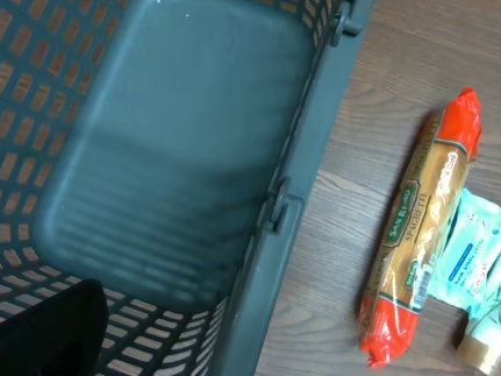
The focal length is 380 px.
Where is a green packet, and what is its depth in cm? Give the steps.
Position in the image: (485, 228)
Edge pixels: (456, 306), (493, 202)
Apparent size = sqrt((493 - 456)**2 + (306 - 202)**2) = 110 px
Actual size ~ 12.5 cm
Depth = focal length * actual size / apparent size = 380 * 12.5 / 110 = 43.2 cm
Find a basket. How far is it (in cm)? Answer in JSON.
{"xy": [138, 77], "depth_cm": 44.3}
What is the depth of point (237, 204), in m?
0.425
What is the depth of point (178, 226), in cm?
41.9
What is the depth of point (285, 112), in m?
0.443
